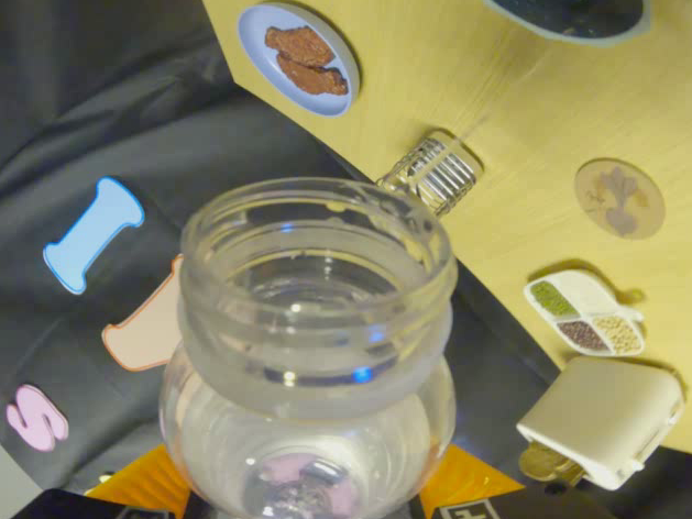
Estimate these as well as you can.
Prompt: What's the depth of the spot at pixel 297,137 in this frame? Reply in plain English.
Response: The spot at pixel 297,137 is at a depth of 28 inches.

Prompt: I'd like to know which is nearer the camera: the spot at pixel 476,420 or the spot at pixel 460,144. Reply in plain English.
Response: In the comparison between the spot at pixel 476,420 and the spot at pixel 460,144, the closer to the camera is the spot at pixel 460,144.

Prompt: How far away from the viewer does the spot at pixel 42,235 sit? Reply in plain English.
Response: The spot at pixel 42,235 sits 27 inches from the camera.

